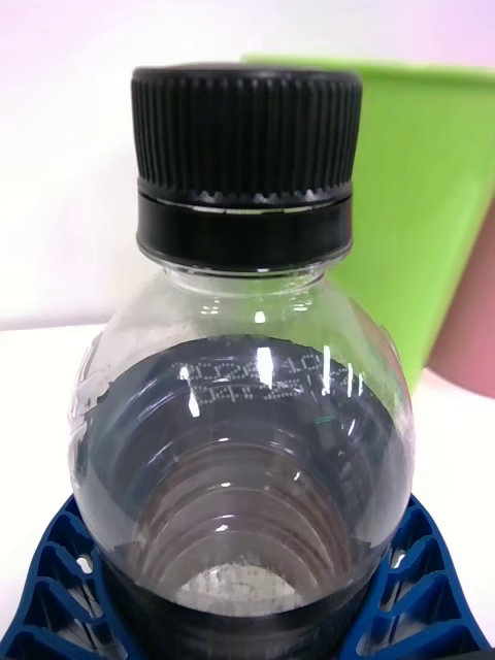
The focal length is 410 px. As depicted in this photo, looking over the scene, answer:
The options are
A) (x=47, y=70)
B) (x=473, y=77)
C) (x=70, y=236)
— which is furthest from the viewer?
(x=70, y=236)

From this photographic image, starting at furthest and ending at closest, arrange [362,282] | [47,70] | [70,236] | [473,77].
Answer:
[70,236] → [47,70] → [362,282] → [473,77]

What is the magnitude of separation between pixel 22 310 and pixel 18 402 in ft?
0.370

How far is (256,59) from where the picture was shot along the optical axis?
0.305m

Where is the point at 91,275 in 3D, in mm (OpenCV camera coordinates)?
(-145, -53, 379)

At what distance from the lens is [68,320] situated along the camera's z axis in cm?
39.8

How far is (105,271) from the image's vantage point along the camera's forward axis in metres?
0.380

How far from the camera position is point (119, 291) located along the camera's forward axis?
39.1 cm

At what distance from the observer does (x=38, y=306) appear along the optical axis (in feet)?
1.266

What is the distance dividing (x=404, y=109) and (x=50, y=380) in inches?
12.29

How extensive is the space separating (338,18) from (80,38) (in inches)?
7.43

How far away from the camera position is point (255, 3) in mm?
286

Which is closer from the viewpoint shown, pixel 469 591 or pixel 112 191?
pixel 469 591

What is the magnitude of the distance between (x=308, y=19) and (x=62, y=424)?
34.9 cm

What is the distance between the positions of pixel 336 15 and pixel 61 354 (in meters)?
0.352

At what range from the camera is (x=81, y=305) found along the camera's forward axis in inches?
15.47

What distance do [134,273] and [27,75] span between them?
0.170 m

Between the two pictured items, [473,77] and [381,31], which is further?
[381,31]

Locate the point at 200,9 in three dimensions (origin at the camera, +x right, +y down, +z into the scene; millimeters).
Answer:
(-32, -228, 284)

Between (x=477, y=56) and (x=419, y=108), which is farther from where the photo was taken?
(x=477, y=56)

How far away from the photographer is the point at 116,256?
0.374m

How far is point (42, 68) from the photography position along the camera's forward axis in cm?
29.2

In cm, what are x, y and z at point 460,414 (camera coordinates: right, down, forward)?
(17.4, 6.7, 32.7)
